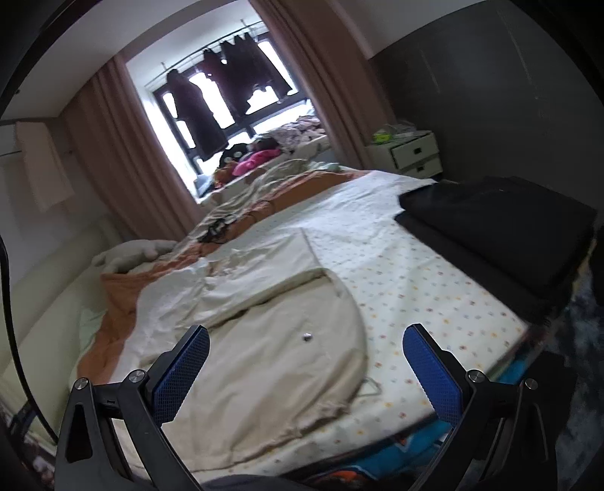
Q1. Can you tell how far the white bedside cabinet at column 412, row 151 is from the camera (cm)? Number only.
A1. 136.0

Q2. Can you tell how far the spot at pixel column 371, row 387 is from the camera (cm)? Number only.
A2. 25.9

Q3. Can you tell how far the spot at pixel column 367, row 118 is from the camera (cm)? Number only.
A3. 155.7

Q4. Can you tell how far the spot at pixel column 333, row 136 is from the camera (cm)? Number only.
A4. 159.6

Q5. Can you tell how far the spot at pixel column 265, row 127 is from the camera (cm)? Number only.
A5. 236.2

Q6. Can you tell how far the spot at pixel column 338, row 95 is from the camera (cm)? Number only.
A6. 143.2

